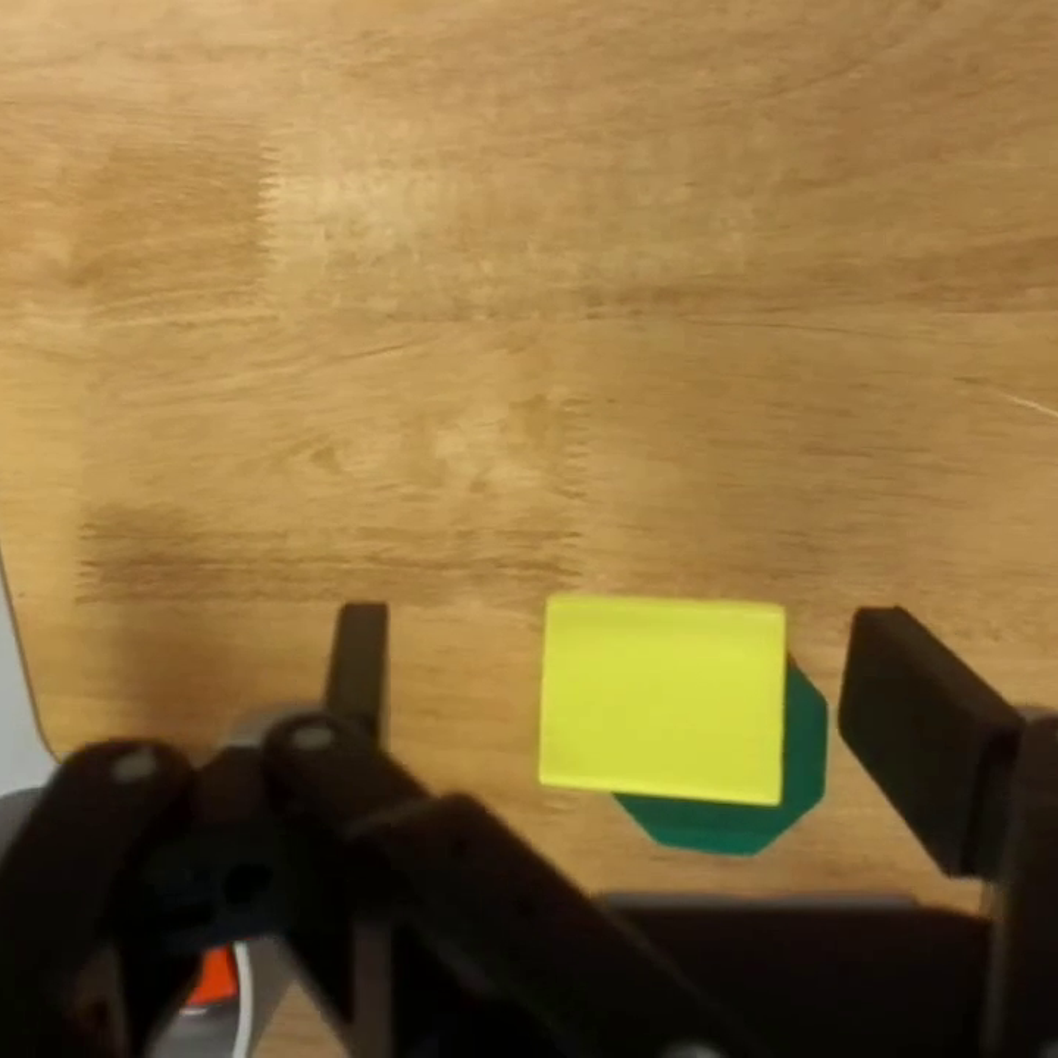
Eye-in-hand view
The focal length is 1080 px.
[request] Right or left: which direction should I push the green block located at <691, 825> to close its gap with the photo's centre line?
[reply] left
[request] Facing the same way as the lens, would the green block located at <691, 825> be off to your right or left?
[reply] right
